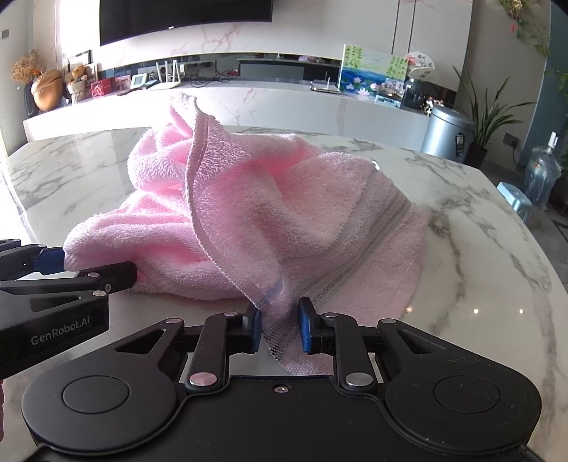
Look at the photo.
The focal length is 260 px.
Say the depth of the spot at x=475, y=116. 117.6 centimetres.
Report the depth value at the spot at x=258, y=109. 129.5 centimetres.
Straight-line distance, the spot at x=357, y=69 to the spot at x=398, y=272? 149.8 centimetres.
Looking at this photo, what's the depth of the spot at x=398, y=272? 18.5 centimetres.
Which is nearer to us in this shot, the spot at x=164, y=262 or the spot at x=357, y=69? The spot at x=164, y=262.
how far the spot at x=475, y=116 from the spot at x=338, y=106 89.5 centimetres.
